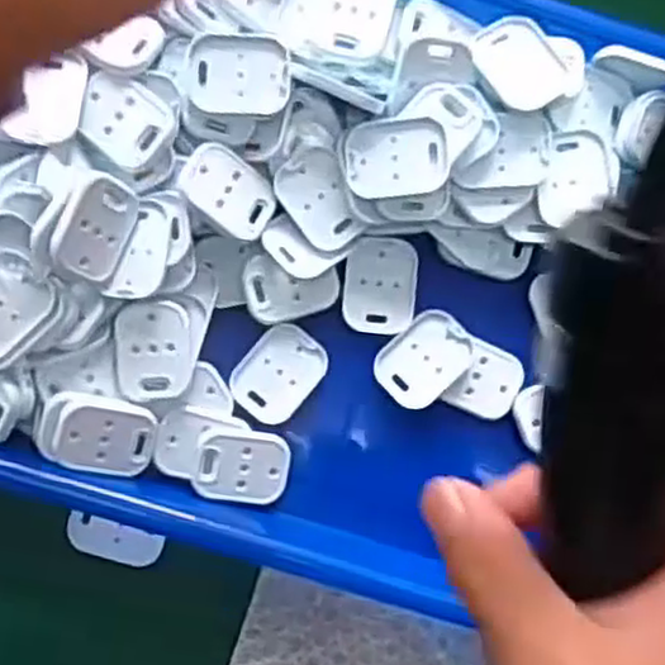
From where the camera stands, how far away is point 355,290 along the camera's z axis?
39.0 cm

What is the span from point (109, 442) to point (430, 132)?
17.3 centimetres

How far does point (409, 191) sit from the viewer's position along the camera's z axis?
36.8cm

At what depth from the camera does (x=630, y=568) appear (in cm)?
22.0

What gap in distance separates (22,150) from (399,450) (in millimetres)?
192

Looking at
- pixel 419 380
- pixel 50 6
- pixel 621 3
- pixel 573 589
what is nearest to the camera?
pixel 50 6

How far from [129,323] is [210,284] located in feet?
0.12

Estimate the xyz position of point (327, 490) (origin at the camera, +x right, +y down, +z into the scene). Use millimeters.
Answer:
(-2, 66, 382)

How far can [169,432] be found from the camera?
0.37 m

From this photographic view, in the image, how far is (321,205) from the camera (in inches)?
14.92

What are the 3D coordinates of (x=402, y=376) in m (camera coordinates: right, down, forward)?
(0.029, 0.019, 0.387)

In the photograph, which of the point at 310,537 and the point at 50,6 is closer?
the point at 50,6

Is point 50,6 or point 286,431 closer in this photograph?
point 50,6

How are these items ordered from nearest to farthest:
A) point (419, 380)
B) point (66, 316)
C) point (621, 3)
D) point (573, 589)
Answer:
point (573, 589)
point (66, 316)
point (419, 380)
point (621, 3)

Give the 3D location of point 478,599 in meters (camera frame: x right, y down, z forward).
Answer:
(0.037, 0.068, 0.235)

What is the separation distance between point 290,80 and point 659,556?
0.23 metres

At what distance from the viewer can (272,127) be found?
37.3 cm

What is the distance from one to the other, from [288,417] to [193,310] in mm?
60

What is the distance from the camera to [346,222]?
1.249 feet

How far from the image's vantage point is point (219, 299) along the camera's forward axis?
38.2cm

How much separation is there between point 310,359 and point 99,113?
12.9 cm

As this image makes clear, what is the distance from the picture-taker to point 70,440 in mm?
350

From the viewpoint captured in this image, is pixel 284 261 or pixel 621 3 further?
pixel 621 3
